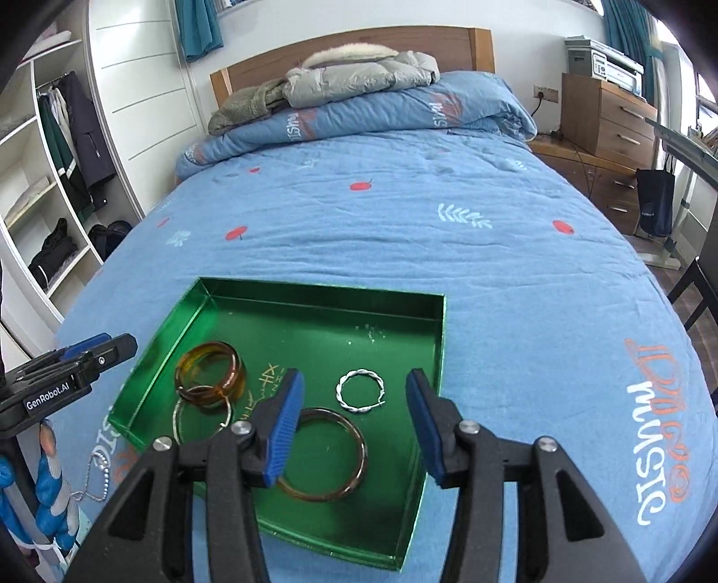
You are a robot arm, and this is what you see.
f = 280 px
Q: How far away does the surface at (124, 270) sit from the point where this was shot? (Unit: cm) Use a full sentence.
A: Relative to the camera, the surface at (124, 270) sits at a depth of 48.3 centimeters.
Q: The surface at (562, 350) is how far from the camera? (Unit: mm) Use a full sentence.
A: The estimated depth of the surface at (562, 350) from the camera is 207 millimeters.
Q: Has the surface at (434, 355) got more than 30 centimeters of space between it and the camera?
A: No
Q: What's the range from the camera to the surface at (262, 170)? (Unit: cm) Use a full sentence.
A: Seen from the camera, the surface at (262, 170) lies at a depth of 73.5 centimeters.
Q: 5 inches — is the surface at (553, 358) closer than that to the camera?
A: No
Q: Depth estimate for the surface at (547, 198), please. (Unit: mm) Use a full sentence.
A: The camera is separated from the surface at (547, 198) by 420 millimeters.
